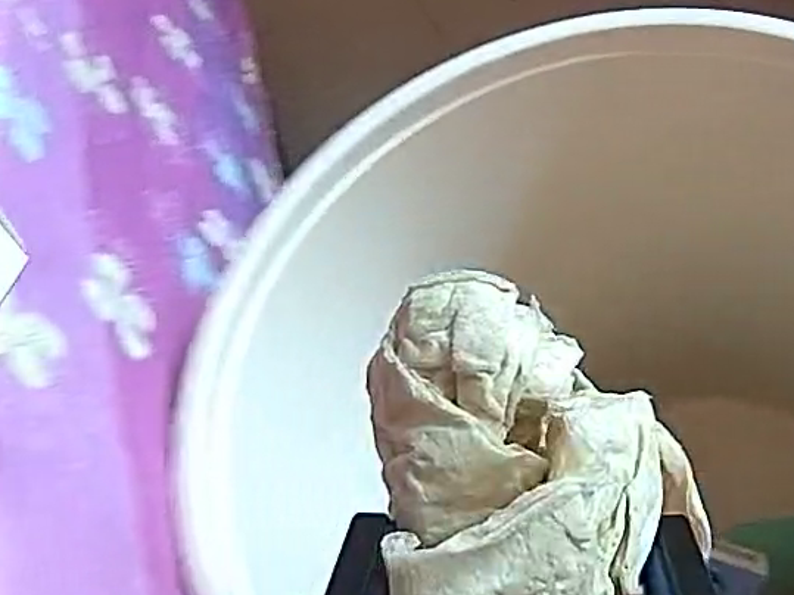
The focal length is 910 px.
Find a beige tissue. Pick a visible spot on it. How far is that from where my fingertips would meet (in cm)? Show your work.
Where the fingertips would meet: pixel (515, 565), depth ≈ 12.9 cm
Beige tissue: pixel (526, 482), depth ≈ 10.5 cm
Forward = object depth - fingertip depth = 10.5 - 12.9 = -2.4 cm
Right of the fingertips ≈ 0.1 cm
Down from the fingertips ≈ -1.7 cm
Total distance = sqrt(forward^2 + right^2 + down^2) = sqrt((-2.4)^2 + 0.1^2 + (-1.7)^2) = 2.9 cm
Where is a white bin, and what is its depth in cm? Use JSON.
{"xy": [747, 209], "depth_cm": 34.6}
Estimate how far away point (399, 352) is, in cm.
12.3
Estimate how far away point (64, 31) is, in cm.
33.7
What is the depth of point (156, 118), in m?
0.41
